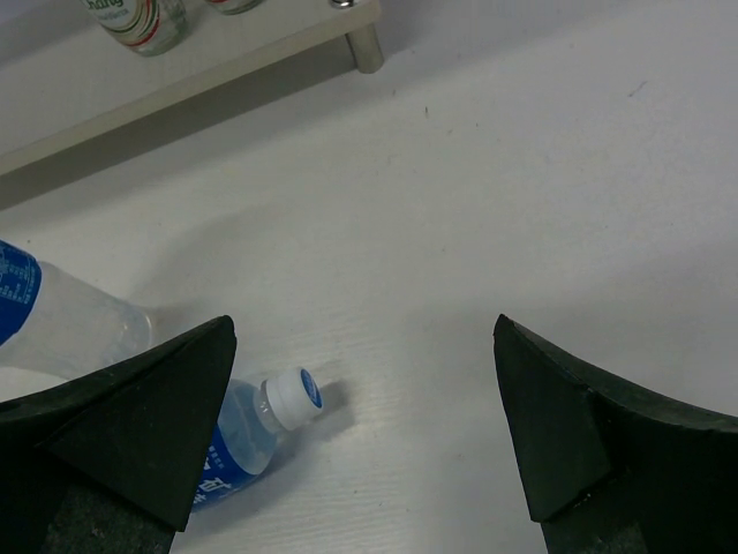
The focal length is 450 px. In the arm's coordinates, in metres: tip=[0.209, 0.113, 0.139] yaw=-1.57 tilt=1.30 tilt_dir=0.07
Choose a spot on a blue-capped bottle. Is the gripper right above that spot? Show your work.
Blue-capped bottle: at (65, 329)
Where the gripper would land: (433, 394)
Offset right in the picture ≈ -0.208 m
Offset up in the picture ≈ 0.035 m
Picture right, in the arm's axes = (cos(yaw), sin(yaw)) = (cos(-1.57), sin(-1.57)) = (0.001, -1.000)
Picture up, in the arm's axes = (-sin(yaw), cos(yaw)) = (1.000, 0.001)
Move = offset right × picture right + offset up × picture up = -0.208 × (0.001, -1.000) + 0.035 × (1.000, 0.001) = (0.035, 0.208) m
Target = tip + move = (0.209, 0.113) + (0.035, 0.208) = (0.244, 0.321) m
Distance to move = √(0.035² + 0.208²) = 0.211 m
Lined up (within 0.02 m)? 0.211 ≥ 0.02, so no
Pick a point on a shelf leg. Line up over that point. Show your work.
Shelf leg: at (364, 46)
Where the gripper would land: (433, 394)
Offset right in the picture ≈ -0.038 m
Offset up in the picture ≈ 0.271 m
Picture right, in the arm's axes = (cos(yaw), sin(yaw)) = (cos(-1.57), sin(-1.57)) = (0.001, -1.000)
Picture up, in the arm's axes = (-sin(yaw), cos(yaw)) = (1.000, 0.001)
Move = offset right × picture right + offset up × picture up = -0.038 × (0.001, -1.000) + 0.271 × (1.000, 0.001) = (0.271, 0.038) m
Target = tip + move = (0.209, 0.113) + (0.271, 0.038) = (0.480, 0.151) m
Distance to move = √(0.271² + 0.038²) = 0.274 m
Lined up before moving (within 0.02 m)? 0.274 ≥ 0.02, so no
